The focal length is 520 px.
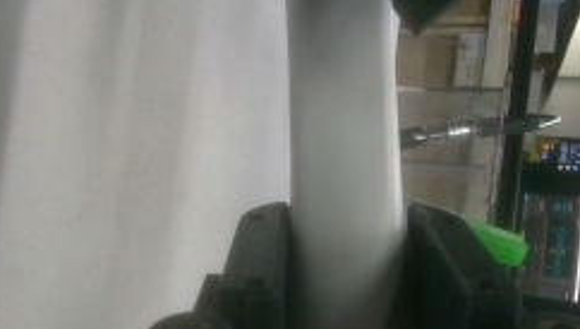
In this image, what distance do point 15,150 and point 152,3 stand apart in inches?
2.63

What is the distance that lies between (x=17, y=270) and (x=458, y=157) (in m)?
0.215

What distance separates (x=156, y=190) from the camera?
0.170 metres

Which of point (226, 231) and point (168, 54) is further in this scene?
point (226, 231)

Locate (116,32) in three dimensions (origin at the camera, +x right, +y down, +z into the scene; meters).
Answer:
(-0.049, -0.037, 0.150)

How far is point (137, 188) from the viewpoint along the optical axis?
16.2 cm

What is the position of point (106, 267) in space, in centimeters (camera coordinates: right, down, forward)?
(-5.3, 3.0, 15.0)

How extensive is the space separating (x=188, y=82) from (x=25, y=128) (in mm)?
70

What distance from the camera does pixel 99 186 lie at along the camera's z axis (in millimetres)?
146

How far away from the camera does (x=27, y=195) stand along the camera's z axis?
0.406 feet

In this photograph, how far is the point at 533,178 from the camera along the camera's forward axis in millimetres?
1458

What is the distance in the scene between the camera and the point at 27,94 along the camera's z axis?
0.123 meters

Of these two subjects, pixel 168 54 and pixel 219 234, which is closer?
pixel 168 54

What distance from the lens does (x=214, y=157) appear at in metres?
0.204

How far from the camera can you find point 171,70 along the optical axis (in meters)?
0.175

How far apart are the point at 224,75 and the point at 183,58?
2.8 centimetres

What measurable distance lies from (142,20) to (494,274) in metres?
0.132

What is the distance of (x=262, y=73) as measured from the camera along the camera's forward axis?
23.9 centimetres

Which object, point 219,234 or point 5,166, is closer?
point 5,166

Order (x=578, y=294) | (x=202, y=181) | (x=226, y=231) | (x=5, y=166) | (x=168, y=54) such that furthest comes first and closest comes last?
(x=578, y=294), (x=226, y=231), (x=202, y=181), (x=168, y=54), (x=5, y=166)

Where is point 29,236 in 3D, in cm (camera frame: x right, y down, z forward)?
(-6.2, 1.7, 12.5)

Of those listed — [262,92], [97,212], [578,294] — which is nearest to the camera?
[97,212]

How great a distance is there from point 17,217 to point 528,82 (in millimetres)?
1093
